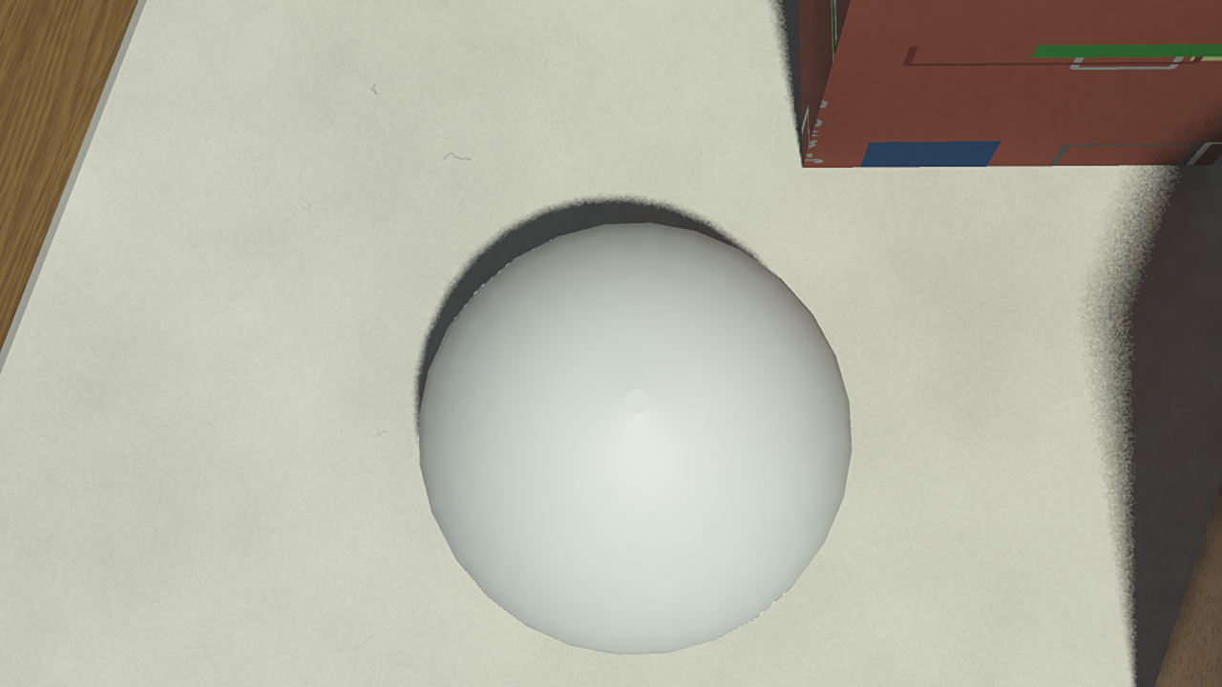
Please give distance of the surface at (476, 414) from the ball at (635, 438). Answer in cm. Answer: About 2.5 cm.
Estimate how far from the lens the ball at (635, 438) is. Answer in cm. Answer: Depth: 34.4 cm.
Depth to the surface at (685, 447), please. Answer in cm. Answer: Estimated at 34.4 cm.
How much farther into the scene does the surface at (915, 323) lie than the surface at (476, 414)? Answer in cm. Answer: 6.1 cm.
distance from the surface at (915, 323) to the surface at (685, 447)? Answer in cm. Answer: That's roughly 8.3 cm.
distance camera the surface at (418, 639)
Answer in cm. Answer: About 40.4 cm from the camera.
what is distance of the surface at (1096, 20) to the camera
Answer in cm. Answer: Somewhere near 34.2 cm.
